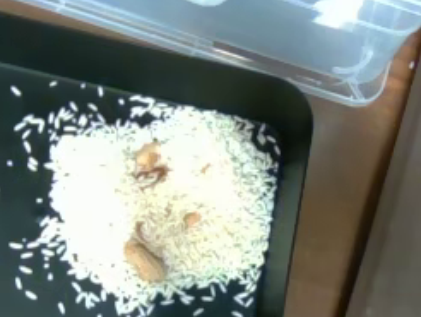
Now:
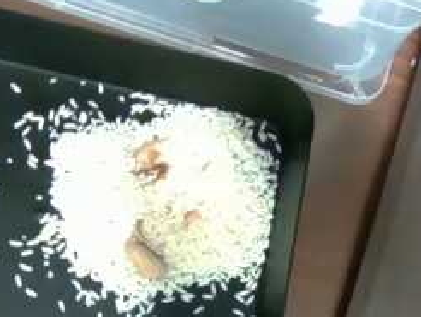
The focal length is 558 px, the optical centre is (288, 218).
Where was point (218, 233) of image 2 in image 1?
[217, 236]
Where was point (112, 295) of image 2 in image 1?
[111, 297]
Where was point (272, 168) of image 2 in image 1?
[272, 171]
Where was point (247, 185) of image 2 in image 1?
[246, 188]
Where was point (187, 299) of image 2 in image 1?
[186, 301]
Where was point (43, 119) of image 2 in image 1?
[43, 121]
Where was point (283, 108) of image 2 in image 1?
[282, 111]
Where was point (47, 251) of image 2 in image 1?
[46, 253]
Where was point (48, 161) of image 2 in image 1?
[48, 164]
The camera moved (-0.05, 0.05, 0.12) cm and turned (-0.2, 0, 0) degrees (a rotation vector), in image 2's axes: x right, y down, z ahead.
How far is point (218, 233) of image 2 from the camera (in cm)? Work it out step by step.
Match in image 1: (217, 236)
Lens distortion: small
With the camera's turn undone = (217, 236) rotated by (0.2, 0, 0) degrees = (217, 234)
Disparity in x = 217 - 218 = -1 px, too small to triangulate
Depth ~ 31.2 cm
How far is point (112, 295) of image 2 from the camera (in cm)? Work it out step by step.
Match in image 1: (111, 297)
Lens distortion: small
With the camera's turn undone = (111, 297) rotated by (0.2, 0, 0) degrees = (111, 295)
Disparity in x = 111 - 112 = -1 px, too small to triangulate
Depth ~ 29.7 cm
